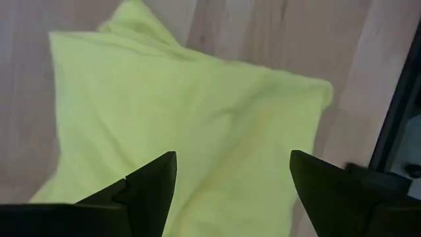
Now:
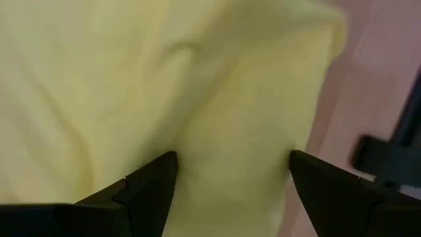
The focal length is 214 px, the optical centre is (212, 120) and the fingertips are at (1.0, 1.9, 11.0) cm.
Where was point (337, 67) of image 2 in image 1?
[327, 112]
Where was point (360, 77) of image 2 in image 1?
[344, 119]
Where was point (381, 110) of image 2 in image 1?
[360, 144]
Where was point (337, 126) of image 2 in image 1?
[328, 156]
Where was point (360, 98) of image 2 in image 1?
[345, 135]
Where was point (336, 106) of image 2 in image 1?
[327, 141]
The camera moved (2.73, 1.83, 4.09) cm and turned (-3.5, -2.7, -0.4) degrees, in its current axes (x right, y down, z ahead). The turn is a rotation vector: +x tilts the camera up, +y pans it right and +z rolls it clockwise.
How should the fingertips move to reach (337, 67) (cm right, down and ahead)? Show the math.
Same point in image 1: (327, 112)
Lens distortion: small
With the camera's turn undone = (327, 112) rotated by (3.5, 2.7, 0.4) degrees = (341, 99)
Disparity in y = 99 - 67 = 32 px
Pixels from centre = 99 - 120 = -21 px
Depth = (focal length * move down - pixels from centre * move ahead) / disparity = (214 * 1.83 - (-21) * 4.09) / 32 = (391.62 - (-85.89)) / 32 = 477.51 / 32 = 14.9 cm
Right of the camera: about 8.9 cm
Down from the camera: about -3.8 cm
Offset = (right, down, depth) - fingertips = (8.9, -3.8, 14.9) - (1.0, 1.9, 11.0) = (7.9, -5.7, 3.9) cm
Would the fingertips close on that exact spot? no
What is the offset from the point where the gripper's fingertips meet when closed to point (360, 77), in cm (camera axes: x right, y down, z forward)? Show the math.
Same point in image 1: (344, 119)
Lens distortion: small
With the camera's turn undone = (344, 119) rotated by (3.5, 2.7, 0.4) degrees = (359, 107)
Disparity in y = 107 - 77 = 30 px
Pixels from centre = 107 - 120 = -13 px
Depth = (focal length * move down - pixels from centre * move ahead) / disparity = (214 * 1.83 - (-13) * 4.09) / 30 = (391.62 - (-53.17)) / 30 = 444.79 / 30 = 14.8 cm
Right of the camera: about 10.4 cm
Down from the camera: about -3.0 cm
Offset = (right, down, depth) - fingertips = (10.4, -3.0, 14.8) - (1.0, 1.9, 11.0) = (9.4, -4.9, 3.8) cm
Would the fingertips close on that exact spot? no
